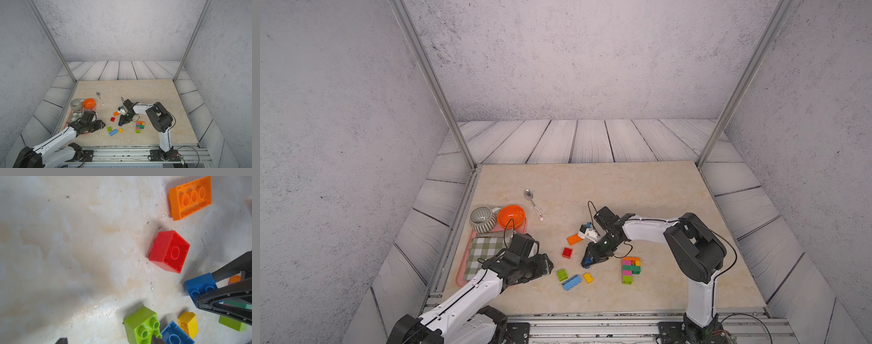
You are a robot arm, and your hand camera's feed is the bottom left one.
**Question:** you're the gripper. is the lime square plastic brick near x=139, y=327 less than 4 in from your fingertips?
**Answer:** Yes.

